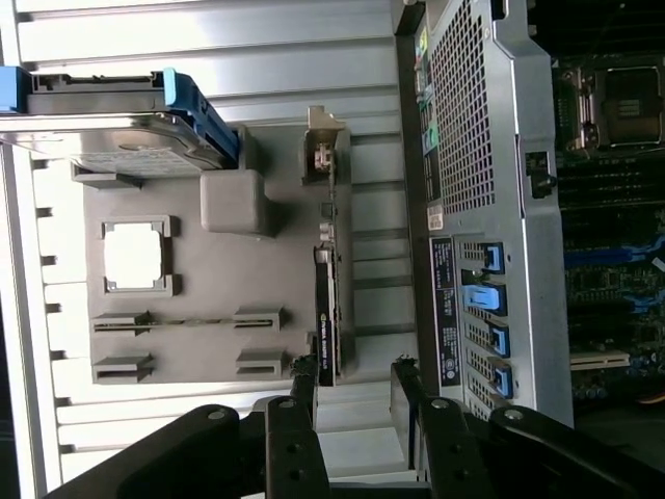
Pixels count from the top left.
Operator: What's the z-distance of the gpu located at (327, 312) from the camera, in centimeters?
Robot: 26.2 centimeters
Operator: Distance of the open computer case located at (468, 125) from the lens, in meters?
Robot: 0.227 meters
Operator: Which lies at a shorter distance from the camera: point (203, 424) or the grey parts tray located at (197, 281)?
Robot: point (203, 424)
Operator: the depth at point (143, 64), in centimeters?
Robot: 33.6 centimeters
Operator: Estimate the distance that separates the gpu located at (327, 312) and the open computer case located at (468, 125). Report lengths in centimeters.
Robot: 13.9 centimeters
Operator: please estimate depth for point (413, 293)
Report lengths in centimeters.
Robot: 33.3 centimeters
